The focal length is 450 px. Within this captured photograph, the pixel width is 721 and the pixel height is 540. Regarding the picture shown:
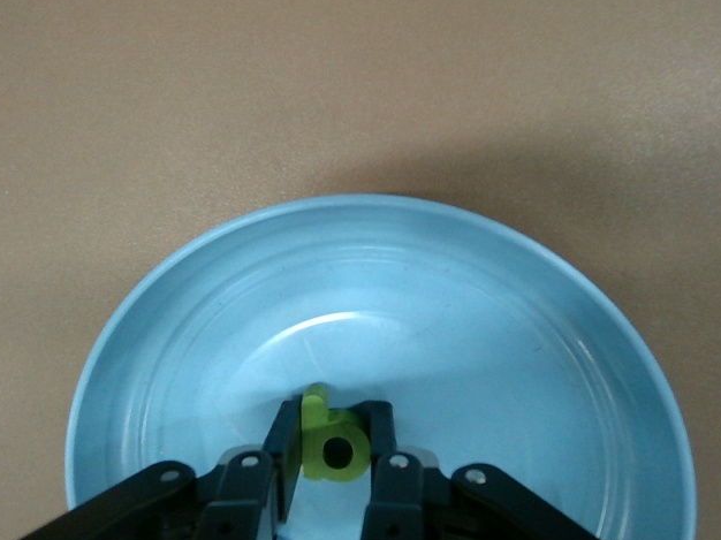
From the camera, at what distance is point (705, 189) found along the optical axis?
0.142 meters

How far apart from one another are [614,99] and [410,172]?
68 millimetres

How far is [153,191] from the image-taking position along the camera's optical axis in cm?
16.1

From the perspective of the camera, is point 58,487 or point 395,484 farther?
point 58,487

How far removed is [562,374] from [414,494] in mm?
73

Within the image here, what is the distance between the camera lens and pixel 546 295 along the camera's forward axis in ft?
0.441

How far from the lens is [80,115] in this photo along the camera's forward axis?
0.525 feet

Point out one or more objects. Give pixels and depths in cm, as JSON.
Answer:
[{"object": "blue plate", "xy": [475, 328], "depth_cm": 15.0}]

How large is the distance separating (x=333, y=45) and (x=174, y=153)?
6.7cm

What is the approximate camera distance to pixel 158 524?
0.103 m

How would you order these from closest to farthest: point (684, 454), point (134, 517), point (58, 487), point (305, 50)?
1. point (134, 517)
2. point (684, 454)
3. point (305, 50)
4. point (58, 487)

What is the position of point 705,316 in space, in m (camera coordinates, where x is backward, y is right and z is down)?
(-0.147, 0.115, 0.015)

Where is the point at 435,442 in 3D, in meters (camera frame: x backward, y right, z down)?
(-0.158, 0.027, 0.062)

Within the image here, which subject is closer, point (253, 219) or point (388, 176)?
point (253, 219)

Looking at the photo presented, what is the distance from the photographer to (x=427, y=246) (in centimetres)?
14.1

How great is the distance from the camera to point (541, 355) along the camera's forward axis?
0.147 m

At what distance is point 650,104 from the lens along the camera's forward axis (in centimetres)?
14.1

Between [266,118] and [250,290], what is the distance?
0.196ft
